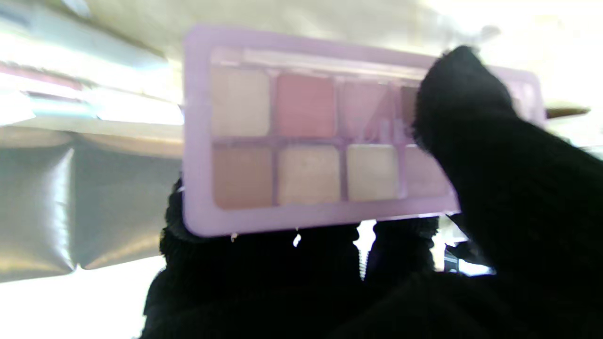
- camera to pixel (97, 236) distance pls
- About 16.6 in from the camera.
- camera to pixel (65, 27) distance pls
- About 3.5 in from the camera.
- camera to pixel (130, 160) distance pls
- About 18.5 in from the camera.
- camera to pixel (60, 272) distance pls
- About 15.1 in from the camera.
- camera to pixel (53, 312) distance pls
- About 14.7 in from the camera.
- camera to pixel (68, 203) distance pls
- About 15.9 in from the camera.
